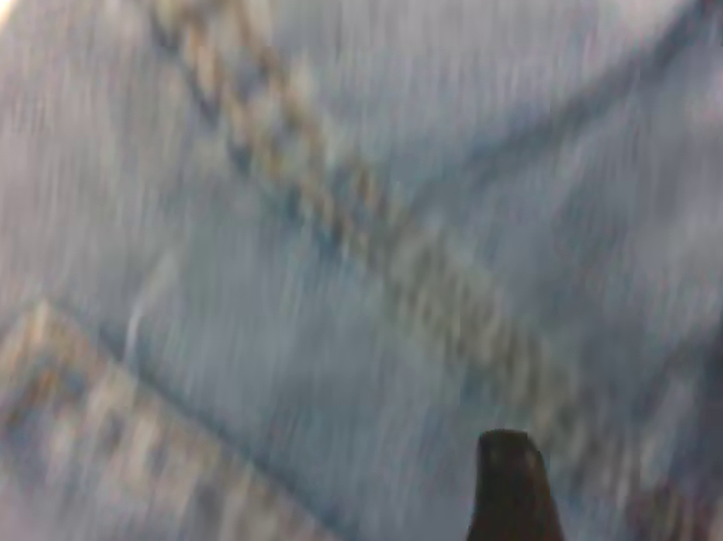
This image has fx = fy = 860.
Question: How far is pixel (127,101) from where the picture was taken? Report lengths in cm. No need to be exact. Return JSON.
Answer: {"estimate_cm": 18}

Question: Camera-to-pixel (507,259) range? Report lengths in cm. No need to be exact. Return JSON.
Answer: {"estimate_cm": 19}

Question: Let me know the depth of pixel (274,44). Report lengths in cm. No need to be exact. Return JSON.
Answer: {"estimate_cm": 19}

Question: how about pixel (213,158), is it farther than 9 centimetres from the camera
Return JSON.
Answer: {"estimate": true}

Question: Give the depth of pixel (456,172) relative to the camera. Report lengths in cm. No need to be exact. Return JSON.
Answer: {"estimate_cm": 19}

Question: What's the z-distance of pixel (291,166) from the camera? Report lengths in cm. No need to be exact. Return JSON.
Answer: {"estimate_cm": 19}

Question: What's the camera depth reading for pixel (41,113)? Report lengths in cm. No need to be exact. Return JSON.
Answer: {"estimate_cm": 18}

